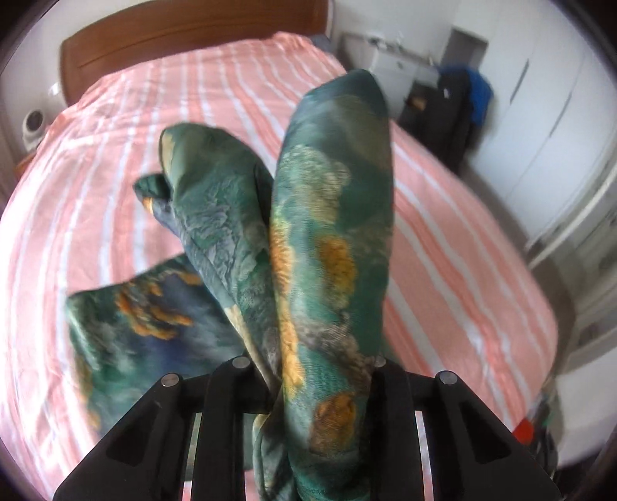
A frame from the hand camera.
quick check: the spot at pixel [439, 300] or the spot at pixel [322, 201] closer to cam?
The spot at pixel [322, 201] is closest.

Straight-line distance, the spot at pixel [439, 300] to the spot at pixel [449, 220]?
Best guess: 9.6 in.

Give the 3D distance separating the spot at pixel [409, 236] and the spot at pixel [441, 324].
~7.5 in

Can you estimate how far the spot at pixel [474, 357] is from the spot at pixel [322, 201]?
It comes to 17.0 in.

